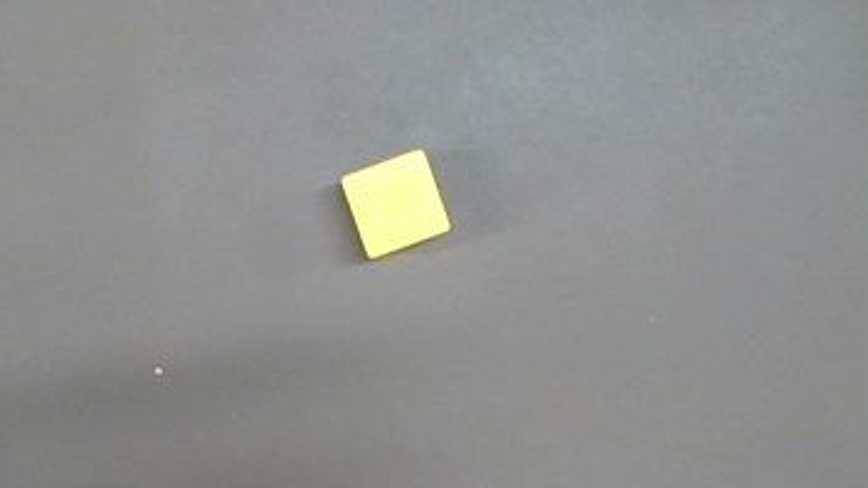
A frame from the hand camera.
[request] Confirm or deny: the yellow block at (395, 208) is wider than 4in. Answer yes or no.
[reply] no
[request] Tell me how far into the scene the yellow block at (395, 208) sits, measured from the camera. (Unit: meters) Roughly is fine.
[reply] 0.53m
